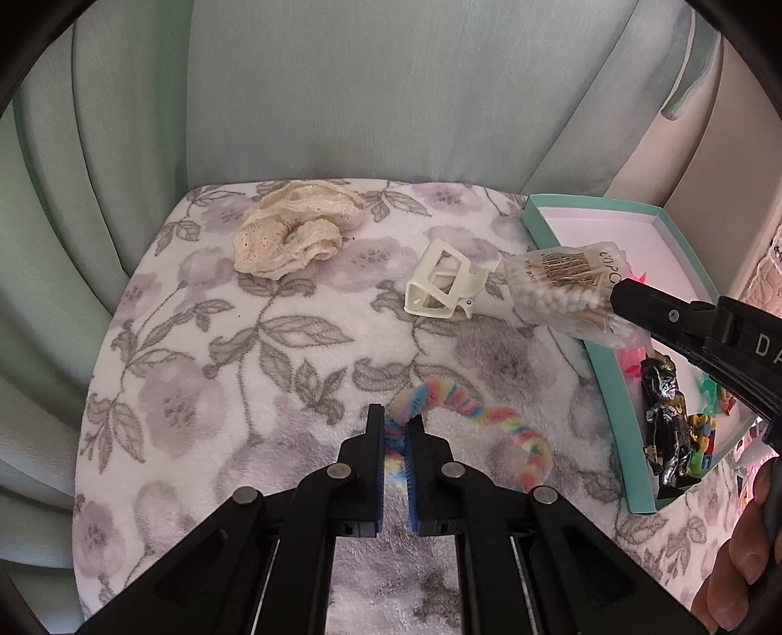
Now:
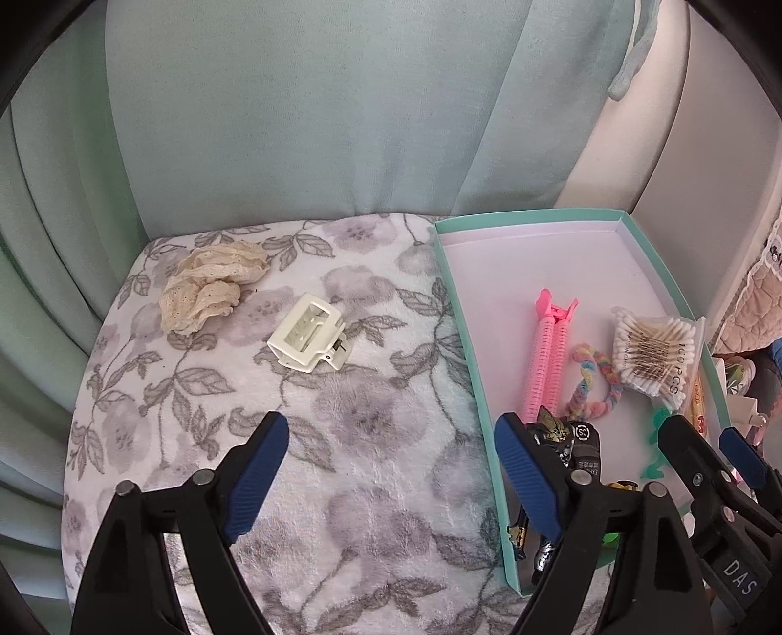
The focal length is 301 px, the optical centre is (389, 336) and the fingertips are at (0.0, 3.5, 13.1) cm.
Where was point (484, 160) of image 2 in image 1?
[561, 151]
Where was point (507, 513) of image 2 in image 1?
[641, 436]
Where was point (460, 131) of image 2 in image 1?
[546, 121]
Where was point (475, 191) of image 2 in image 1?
[549, 176]
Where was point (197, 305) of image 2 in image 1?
[303, 240]
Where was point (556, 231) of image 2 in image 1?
[613, 219]
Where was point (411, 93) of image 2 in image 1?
[517, 79]
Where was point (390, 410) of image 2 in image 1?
[526, 356]
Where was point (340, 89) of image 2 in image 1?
[456, 59]
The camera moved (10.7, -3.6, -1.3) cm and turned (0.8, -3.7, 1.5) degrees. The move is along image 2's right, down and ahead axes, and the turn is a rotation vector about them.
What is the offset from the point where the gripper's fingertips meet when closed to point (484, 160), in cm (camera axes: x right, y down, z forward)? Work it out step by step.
In image 1: (561, 151)
Lens distortion: too large to triangulate
Depth: about 24.7 cm
Right of the camera: about 9.3 cm
Down from the camera: about -17.1 cm
Offset = (right, down, depth) - fingertips = (9.3, -17.1, 24.7) - (0.0, 3.5, 13.1) = (9.3, -20.6, 11.6) cm
Would the fingertips close on that exact spot? no
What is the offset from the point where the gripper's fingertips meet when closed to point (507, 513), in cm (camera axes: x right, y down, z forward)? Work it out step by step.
In image 1: (641, 436)
Lens distortion: too large to triangulate
Depth: about 13.7 cm
Right of the camera: about 6.6 cm
Down from the camera: about 9.9 cm
Offset = (right, down, depth) - fingertips = (6.6, 9.9, 13.7) - (0.0, 3.5, 13.1) = (6.6, 6.4, 0.6) cm
Would the fingertips close on that exact spot? no
